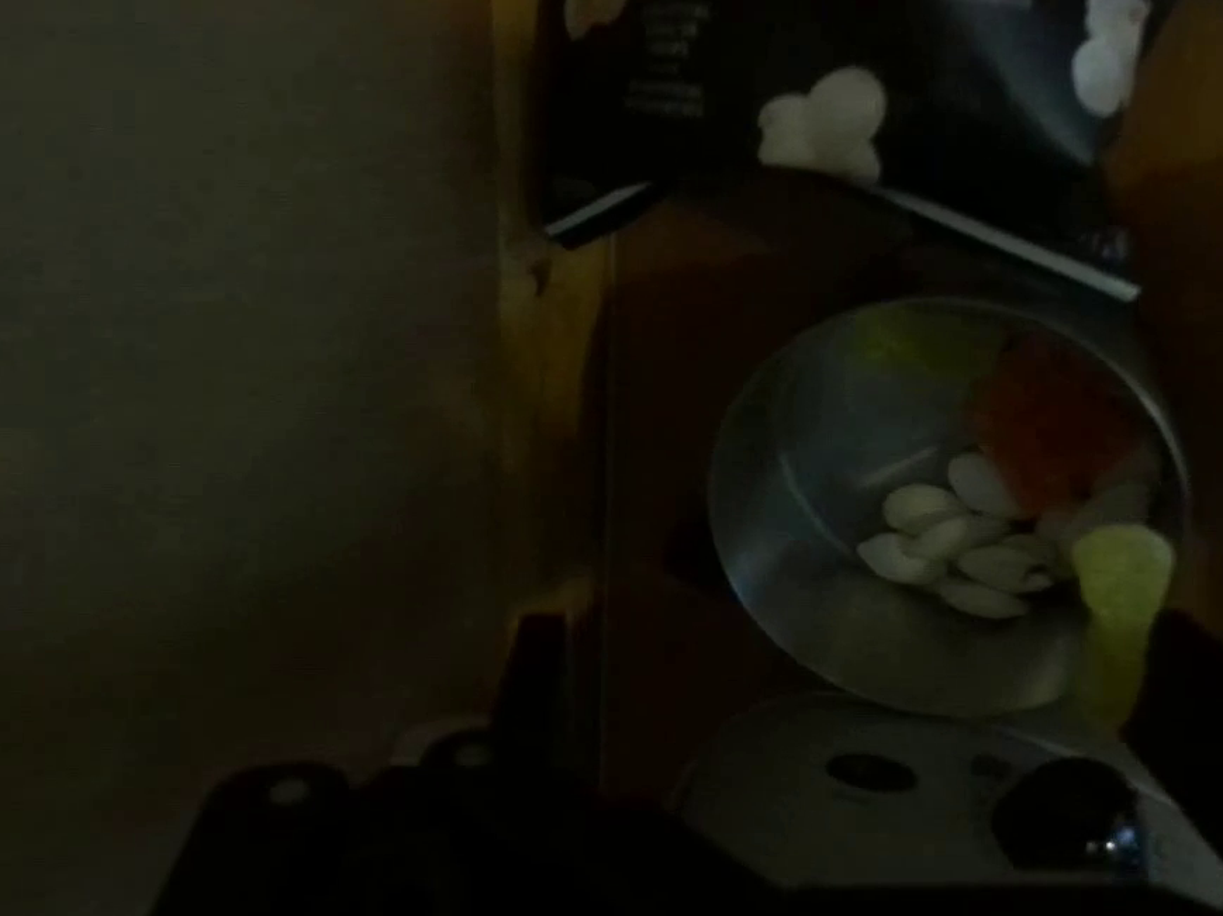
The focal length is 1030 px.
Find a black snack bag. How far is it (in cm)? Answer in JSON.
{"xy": [938, 100], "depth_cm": 14.7}
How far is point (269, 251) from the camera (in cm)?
15.9
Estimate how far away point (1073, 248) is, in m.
0.159
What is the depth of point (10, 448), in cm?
13.1
